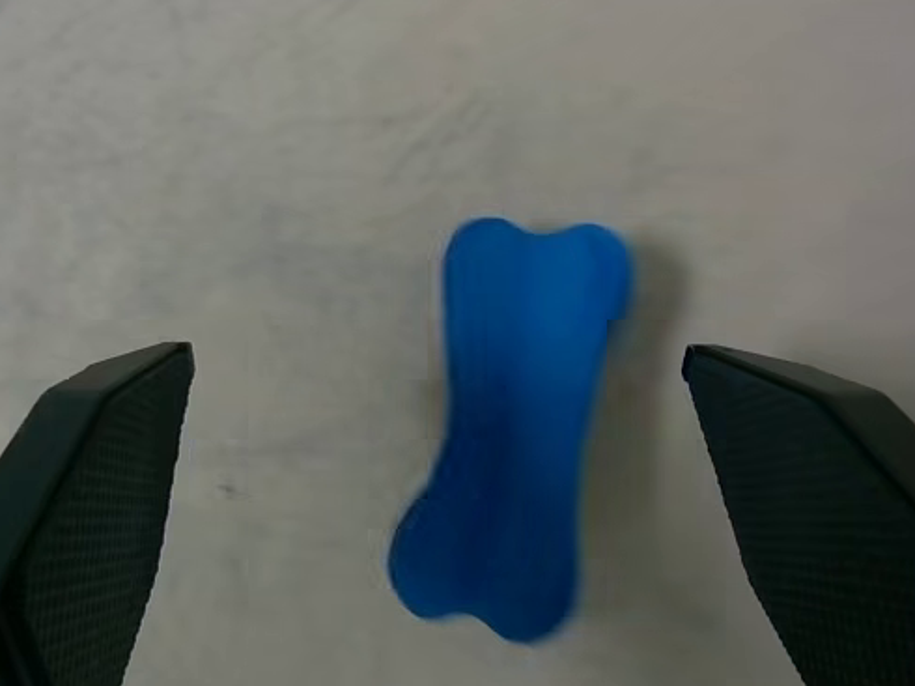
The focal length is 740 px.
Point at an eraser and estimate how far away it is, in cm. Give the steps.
Pixel: (514, 423)
Edges: (474, 617), (545, 233)
Apparent span = √((545 - 474)² + (617 - 233)²) = 391 px
True span ≈ 6.8 cm
Distance = focal length × true span / apparent span = 740 × 6.8 / 391 = 12.9 cm
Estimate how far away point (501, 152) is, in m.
0.153
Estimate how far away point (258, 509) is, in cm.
14.4
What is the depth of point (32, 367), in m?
0.173
